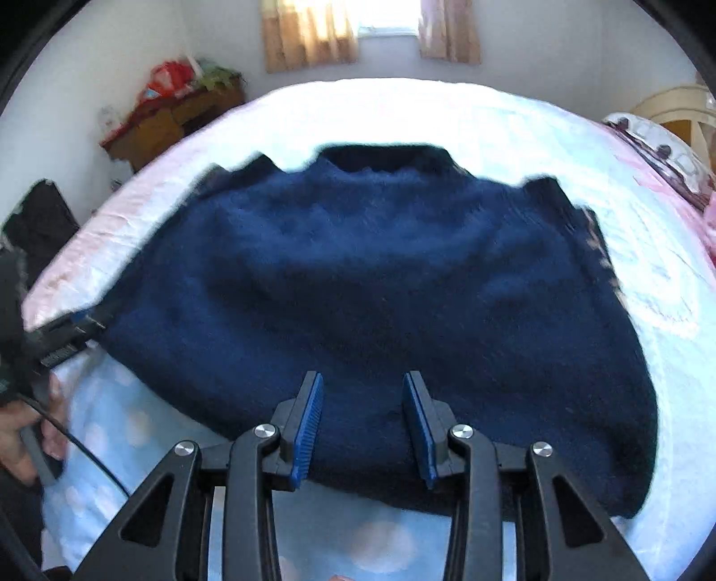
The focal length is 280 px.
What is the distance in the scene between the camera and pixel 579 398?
0.102 meters

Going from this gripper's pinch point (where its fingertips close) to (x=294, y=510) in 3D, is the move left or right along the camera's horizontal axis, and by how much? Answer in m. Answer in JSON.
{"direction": "left", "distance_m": 0.029}

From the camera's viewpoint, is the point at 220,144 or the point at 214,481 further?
the point at 220,144

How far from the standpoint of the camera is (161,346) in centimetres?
14.5

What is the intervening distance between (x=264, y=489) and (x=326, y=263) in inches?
5.16

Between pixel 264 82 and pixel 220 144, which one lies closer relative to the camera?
pixel 220 144

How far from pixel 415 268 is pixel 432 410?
9.1cm

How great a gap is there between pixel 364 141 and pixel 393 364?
0.334 metres

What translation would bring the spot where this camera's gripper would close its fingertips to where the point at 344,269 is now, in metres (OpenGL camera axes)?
(-0.010, 0.059, -0.031)

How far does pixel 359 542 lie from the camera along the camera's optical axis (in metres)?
0.081

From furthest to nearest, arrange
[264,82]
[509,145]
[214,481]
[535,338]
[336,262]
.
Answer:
[264,82]
[509,145]
[336,262]
[535,338]
[214,481]

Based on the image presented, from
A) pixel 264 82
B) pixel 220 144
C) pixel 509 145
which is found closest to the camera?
pixel 509 145

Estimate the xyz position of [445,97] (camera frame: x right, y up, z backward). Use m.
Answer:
(0.225, 0.554, -0.543)

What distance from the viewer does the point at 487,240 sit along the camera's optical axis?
16.6cm

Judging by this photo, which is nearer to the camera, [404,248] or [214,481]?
[214,481]

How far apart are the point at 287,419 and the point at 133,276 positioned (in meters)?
0.227

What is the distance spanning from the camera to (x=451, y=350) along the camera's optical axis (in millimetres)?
130

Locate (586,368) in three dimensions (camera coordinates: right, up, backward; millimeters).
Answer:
(122, -33, -108)

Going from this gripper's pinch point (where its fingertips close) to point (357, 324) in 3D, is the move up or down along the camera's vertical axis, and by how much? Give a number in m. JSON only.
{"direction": "up", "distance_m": 0.028}

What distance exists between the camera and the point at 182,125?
130.0 centimetres

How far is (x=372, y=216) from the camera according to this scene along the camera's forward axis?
0.192m

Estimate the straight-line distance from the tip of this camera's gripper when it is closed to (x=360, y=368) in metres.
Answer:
0.008

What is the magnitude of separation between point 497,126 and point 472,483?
54.5 centimetres

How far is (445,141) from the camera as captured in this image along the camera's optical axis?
12.63 inches

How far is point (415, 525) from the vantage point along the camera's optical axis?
0.280 feet

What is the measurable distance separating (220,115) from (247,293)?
2.277 metres

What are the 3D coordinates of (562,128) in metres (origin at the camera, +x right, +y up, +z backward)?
(0.484, 0.429, -0.413)
